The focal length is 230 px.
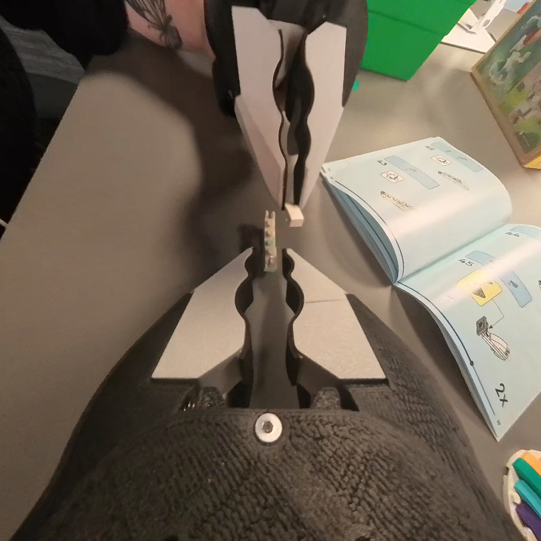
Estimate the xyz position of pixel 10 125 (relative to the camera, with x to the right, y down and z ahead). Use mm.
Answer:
(-184, -103, 161)

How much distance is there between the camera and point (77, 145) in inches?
6.73

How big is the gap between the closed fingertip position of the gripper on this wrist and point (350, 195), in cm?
9.1

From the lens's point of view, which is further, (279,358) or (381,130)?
(381,130)

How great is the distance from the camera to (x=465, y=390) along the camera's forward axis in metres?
0.163

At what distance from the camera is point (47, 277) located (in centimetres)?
13.5

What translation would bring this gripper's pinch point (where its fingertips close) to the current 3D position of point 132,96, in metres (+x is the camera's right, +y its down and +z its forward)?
(-0.121, -0.140, 0.046)

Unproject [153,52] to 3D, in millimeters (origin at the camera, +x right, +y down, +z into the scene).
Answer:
(-118, -221, 229)

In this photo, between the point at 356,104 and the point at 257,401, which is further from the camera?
the point at 356,104

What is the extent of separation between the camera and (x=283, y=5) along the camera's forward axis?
0.125m

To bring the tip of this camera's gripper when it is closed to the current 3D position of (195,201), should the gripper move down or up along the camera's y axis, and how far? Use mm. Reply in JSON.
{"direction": "up", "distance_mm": 40}

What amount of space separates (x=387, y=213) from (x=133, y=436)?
197 mm

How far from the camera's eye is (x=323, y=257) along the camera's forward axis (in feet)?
0.591

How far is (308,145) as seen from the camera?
0.135m

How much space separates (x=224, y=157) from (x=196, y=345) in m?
0.173

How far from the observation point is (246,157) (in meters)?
0.201

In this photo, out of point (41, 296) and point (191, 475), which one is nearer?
point (191, 475)

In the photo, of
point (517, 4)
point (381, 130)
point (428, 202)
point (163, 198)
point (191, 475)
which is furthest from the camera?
point (517, 4)

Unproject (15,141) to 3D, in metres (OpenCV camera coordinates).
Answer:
(-0.184, -0.093, 0.164)

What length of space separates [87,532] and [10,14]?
0.382m

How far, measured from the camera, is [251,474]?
0.043 meters

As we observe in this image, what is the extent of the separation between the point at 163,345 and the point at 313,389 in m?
0.050

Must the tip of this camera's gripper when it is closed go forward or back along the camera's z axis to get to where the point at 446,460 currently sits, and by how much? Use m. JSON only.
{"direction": "back", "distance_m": 0.105}

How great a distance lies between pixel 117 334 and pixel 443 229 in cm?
25.5

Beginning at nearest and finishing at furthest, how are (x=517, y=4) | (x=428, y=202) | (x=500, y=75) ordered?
(x=428, y=202) < (x=500, y=75) < (x=517, y=4)

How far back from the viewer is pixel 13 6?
0.199 m

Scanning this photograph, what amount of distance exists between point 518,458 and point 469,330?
0.278 feet
